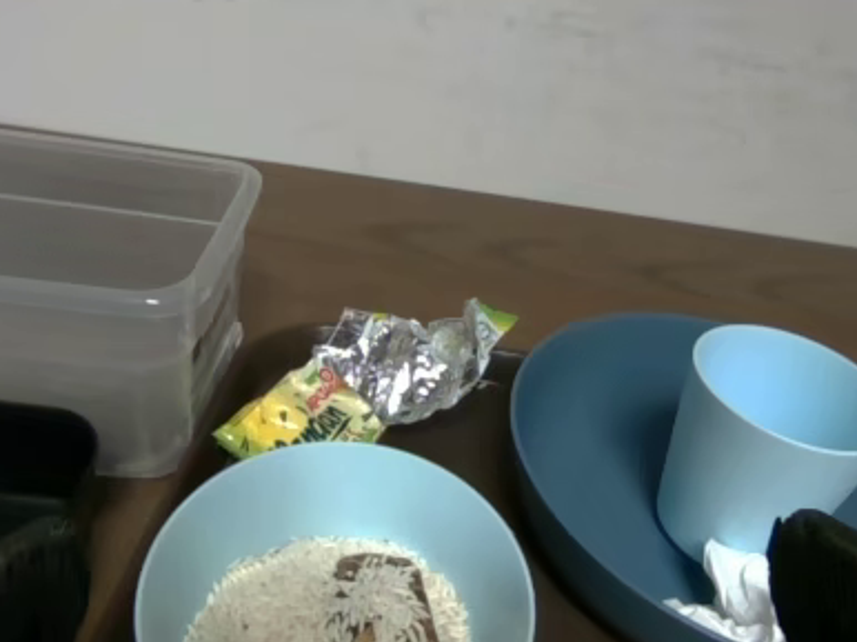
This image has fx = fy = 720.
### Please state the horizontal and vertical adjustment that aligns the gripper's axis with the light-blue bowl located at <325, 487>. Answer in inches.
Go 1.6 in to the left and 4.5 in down.

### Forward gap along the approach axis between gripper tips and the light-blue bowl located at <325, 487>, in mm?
It's 144 mm.

